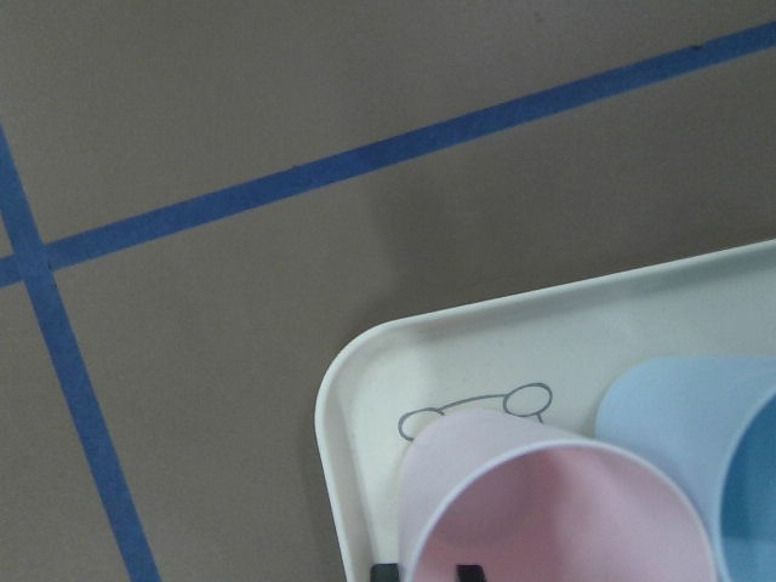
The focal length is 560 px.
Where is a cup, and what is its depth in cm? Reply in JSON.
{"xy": [518, 497], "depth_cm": 20.9}
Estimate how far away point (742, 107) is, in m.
0.23
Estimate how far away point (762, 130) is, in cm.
22.8
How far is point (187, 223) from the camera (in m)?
0.20
